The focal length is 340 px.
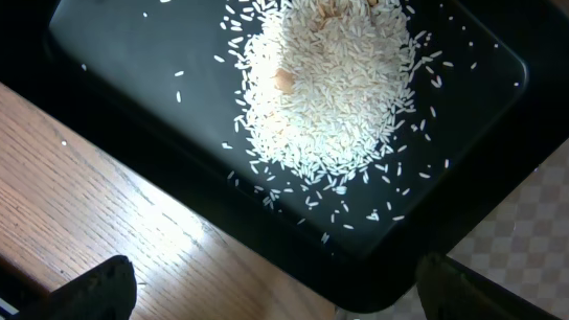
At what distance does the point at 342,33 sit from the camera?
19.1cm

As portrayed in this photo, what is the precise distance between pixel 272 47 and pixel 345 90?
5.0cm

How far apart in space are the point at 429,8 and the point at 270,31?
0.090 meters

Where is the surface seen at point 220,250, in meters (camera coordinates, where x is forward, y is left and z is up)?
(0.243, 0.046, -0.064)

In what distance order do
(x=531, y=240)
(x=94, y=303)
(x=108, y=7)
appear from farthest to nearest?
(x=531, y=240) > (x=108, y=7) > (x=94, y=303)

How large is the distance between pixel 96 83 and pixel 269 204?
0.132m

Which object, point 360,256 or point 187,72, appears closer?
point 187,72

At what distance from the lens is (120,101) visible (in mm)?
205

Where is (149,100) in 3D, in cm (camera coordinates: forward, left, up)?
(20.5, 8.3, 3.6)

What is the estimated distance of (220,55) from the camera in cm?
19.7

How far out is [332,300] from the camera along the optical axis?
20.2 cm

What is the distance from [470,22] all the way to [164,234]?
234 millimetres

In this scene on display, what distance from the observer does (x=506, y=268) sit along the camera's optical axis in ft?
0.793

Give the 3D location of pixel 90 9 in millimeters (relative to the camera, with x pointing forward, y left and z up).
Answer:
(189, 112, 87)

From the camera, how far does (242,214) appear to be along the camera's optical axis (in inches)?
8.25

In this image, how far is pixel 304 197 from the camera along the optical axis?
225 millimetres

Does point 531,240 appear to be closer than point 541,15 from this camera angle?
No

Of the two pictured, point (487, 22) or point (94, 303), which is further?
point (487, 22)

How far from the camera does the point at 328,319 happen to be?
0.262 m

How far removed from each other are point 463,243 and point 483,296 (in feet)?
0.621

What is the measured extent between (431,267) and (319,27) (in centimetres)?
14.5

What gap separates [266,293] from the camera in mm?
254

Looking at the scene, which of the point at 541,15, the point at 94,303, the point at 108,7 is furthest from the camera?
the point at 108,7
